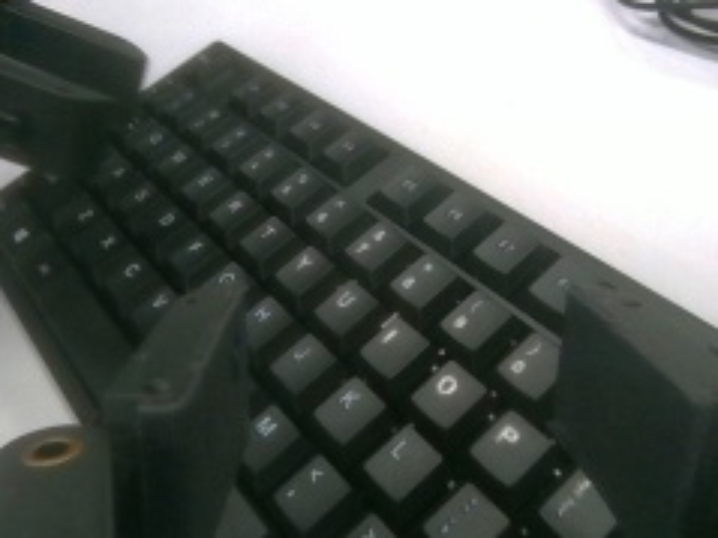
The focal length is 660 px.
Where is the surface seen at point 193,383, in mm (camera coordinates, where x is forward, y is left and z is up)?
(72, 18, -13)

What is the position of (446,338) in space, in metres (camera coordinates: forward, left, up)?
(0.163, -0.022, -0.017)

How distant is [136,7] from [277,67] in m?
0.124

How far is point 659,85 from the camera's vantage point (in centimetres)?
23.6

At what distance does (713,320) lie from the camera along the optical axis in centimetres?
17.4

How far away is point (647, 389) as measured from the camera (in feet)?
0.247

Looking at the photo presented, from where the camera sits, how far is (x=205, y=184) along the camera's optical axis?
0.218 meters

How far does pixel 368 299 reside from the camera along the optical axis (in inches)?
6.84

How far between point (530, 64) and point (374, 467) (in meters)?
0.180

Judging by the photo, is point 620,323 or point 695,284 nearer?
point 620,323

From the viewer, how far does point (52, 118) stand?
16.0 cm

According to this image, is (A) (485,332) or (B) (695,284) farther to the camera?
(B) (695,284)

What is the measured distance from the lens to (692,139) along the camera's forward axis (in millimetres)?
217

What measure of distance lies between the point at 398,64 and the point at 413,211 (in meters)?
0.110

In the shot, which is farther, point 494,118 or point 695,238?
point 494,118

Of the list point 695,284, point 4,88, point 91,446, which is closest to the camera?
point 91,446

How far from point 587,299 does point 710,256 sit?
0.119m

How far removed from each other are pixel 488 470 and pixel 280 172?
11.9cm

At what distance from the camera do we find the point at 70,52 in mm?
191

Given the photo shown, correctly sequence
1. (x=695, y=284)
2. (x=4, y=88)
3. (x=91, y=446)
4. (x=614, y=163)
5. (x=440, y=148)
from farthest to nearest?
1. (x=440, y=148)
2. (x=614, y=163)
3. (x=695, y=284)
4. (x=4, y=88)
5. (x=91, y=446)

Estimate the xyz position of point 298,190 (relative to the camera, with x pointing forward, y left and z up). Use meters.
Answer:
(0.206, 0.019, 0.024)

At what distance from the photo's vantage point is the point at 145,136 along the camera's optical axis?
24.7 centimetres

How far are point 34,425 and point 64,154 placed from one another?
0.087 metres
